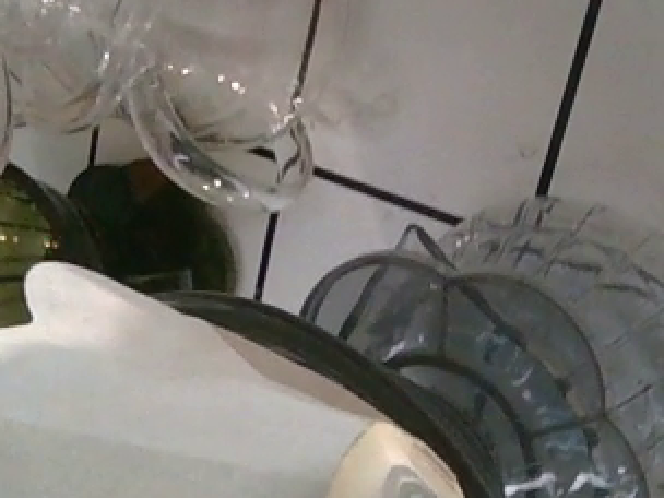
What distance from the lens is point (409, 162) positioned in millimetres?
299

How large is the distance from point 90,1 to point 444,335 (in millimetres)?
133

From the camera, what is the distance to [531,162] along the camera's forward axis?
274mm

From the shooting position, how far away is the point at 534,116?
272 millimetres

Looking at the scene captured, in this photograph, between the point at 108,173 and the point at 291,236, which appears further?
the point at 108,173

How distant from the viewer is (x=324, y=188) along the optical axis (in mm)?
319

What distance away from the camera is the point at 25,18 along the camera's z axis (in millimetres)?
228

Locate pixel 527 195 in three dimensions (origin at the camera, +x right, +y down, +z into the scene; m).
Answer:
(0.063, -0.017, 0.276)

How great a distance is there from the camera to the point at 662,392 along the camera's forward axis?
209 millimetres

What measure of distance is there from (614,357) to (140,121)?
0.146 meters

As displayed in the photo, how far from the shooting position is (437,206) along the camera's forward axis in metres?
0.295

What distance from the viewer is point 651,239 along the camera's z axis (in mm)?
251

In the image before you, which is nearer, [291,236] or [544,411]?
[544,411]

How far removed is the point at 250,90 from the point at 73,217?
3.16 inches

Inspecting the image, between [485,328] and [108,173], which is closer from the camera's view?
[485,328]

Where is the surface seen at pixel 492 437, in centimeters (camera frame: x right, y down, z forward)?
(3.4, 4.0, 18.0)

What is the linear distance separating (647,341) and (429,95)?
11.9 cm
